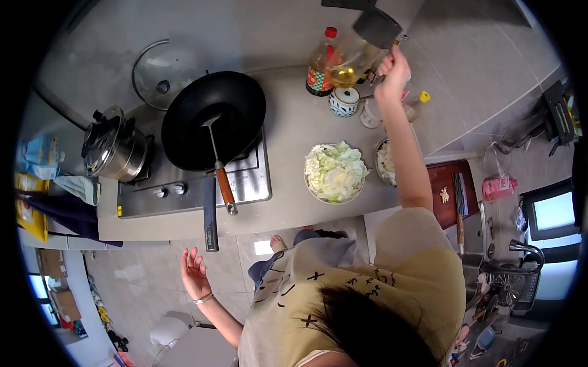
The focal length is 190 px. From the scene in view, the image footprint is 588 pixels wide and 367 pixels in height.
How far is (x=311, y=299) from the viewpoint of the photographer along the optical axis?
0.725ft

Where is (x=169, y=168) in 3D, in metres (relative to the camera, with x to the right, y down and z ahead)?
(-0.564, -0.072, 0.659)

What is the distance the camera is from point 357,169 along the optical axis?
21.91 inches

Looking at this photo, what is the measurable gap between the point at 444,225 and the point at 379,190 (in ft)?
1.089

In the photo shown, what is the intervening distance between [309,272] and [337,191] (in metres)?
0.323

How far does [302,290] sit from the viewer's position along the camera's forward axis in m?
0.242

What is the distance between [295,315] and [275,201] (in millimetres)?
398

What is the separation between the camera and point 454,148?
65.4 centimetres

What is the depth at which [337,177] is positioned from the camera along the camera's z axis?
1.741ft

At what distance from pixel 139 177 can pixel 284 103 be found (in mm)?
658

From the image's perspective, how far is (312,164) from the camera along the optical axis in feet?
1.748

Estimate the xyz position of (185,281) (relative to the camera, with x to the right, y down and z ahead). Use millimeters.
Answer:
(-268, 225, 330)

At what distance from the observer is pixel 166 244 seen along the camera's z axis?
4.259 feet

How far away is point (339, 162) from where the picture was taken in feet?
1.707

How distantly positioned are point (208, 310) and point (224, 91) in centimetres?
63.0

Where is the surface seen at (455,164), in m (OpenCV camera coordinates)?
(0.718, -0.097, 0.656)

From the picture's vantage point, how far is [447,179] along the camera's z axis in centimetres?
62.7
